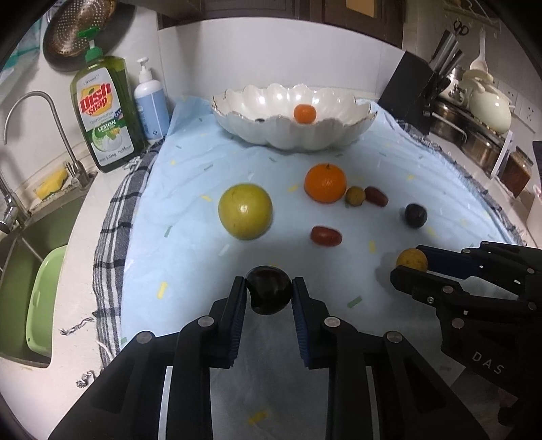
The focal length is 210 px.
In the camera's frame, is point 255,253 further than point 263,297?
Yes

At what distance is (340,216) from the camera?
0.208m

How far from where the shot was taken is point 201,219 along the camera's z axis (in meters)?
0.204

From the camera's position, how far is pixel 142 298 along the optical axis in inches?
5.73

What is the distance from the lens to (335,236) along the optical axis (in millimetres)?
181

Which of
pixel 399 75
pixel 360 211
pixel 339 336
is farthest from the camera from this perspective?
pixel 399 75

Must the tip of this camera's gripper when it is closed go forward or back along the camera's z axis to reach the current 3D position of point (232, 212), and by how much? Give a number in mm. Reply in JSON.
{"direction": "forward", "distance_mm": 34}

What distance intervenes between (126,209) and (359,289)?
27.5 cm

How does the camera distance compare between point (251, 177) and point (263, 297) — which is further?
point (251, 177)

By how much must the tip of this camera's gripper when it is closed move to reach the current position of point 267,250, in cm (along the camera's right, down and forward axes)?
(-0.1, -1.7, 5.0)

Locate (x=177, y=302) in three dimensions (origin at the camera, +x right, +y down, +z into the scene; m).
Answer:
(-0.072, 0.057, 0.146)

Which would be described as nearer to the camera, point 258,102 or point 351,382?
point 351,382

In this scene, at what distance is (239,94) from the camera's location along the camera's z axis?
0.366 meters

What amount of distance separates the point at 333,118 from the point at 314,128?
2.6 centimetres

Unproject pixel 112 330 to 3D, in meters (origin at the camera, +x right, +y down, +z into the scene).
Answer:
(-0.132, 0.085, 0.124)

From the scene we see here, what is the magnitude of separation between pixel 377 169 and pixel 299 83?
32.9 centimetres

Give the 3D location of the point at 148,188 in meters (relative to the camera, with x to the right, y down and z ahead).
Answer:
(-0.159, -0.056, 0.240)

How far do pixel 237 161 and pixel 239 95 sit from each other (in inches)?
8.15

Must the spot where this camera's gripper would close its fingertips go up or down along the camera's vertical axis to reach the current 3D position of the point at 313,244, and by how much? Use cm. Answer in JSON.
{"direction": "up", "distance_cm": 2.2}

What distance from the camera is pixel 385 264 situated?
0.168m

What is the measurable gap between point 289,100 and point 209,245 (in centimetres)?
39.0

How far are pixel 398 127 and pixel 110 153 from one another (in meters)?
0.647

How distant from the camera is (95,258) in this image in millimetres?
169

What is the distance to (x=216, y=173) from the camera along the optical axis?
25.7 centimetres

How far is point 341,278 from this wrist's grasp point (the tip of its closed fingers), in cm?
6.9

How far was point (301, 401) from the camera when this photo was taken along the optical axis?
9.8cm

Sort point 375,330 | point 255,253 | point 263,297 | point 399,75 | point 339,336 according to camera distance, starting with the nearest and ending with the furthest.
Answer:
point 339,336 → point 263,297 → point 375,330 → point 255,253 → point 399,75
